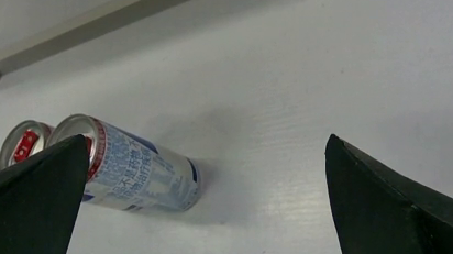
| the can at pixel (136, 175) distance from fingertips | 0.181 m |
